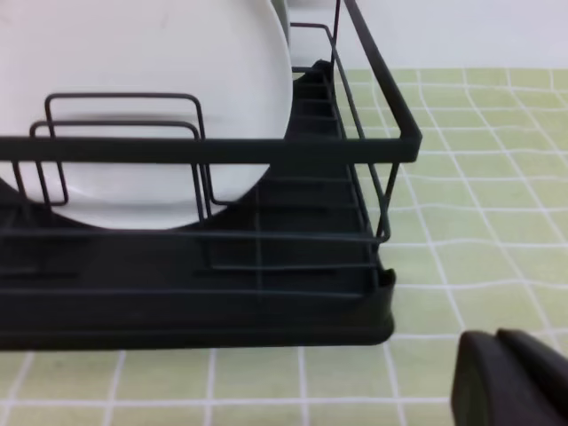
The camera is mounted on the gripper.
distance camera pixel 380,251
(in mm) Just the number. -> 357
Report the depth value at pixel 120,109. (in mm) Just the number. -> 309
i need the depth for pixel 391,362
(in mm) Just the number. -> 289
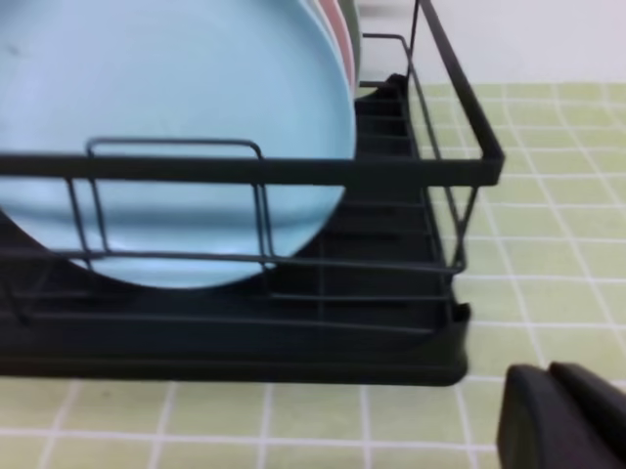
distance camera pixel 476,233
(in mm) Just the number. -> 392
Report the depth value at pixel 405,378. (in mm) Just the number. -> 295
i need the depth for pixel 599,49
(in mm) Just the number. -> 521
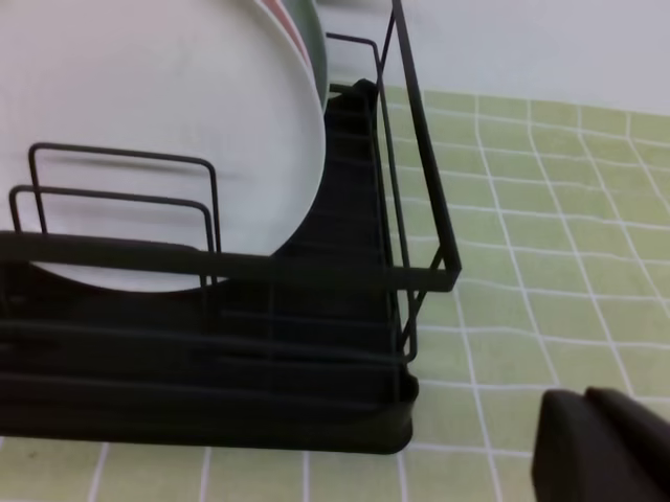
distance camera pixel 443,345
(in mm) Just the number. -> 369
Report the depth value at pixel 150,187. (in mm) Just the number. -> 313
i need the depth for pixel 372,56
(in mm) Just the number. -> 518
